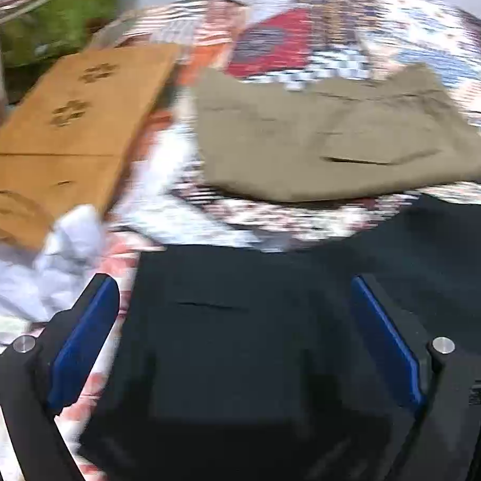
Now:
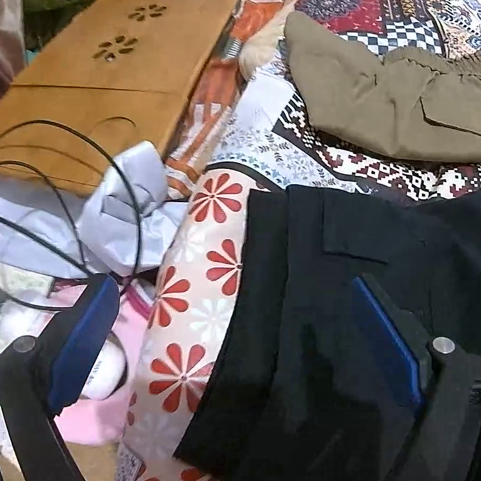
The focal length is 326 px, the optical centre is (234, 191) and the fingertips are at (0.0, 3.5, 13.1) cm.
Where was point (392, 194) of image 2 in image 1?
[283, 238]
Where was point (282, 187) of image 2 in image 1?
[166, 245]
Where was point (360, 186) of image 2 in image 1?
[249, 235]
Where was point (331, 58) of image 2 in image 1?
[232, 109]
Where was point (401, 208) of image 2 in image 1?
[270, 257]
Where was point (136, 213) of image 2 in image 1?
[76, 267]
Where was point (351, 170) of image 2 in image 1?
[243, 220]
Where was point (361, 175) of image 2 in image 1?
[253, 223]
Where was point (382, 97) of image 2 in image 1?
[284, 139]
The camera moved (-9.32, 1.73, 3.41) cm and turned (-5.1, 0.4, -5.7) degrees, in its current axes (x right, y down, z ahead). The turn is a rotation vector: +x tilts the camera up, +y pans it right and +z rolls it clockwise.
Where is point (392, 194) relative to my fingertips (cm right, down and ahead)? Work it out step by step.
In image 1: (283, 238)
Lens distortion: too large to triangulate
Estimated depth ≈ 24.6 cm
Right of the camera ≈ 13.0 cm
Down from the camera ≈ 0.2 cm
Offset = (right, down, depth) − fingertips = (13.0, 0.2, 24.6) − (0.0, 3.5, 13.1) = (13.0, -3.3, 11.5) cm
Is that point where the fingertips would close? no
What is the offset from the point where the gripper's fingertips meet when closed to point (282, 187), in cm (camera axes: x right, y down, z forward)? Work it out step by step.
In image 1: (166, 245)
Lens distortion: small
Without the rotation = (166, 245) rotated by (5.1, -0.4, 5.7) degrees = (161, 209)
Parallax in x = 161 − 282 = -121 px
Pixels from centre = 161 − 234 = -73 px
Depth = (focal length × move right − pixels from centre × move ahead) ÷ parallax = (326 × (-9.32) − (-73) × 3.41) ÷ (-121) = (-3038.32 − (-248.93)) ÷ (-121) = -2789.39 ÷ (-121) = 23.1 cm
Right of the camera = (x − centre x) × depth ÷ focal length = (282 − 234) × 23.1 ÷ 326 = 3.4 cm
Down from the camera = (y − centre y) × depth ÷ focal length = (187 − 191) × 23.1 ÷ 326 = -0.3 cm
Offset = (right, down, depth) − fingertips = (3.4, -0.3, 23.1) − (0.0, 3.5, 13.1) = (3.4, -3.8, 10.0) cm
Is that point where the fingertips would close? no
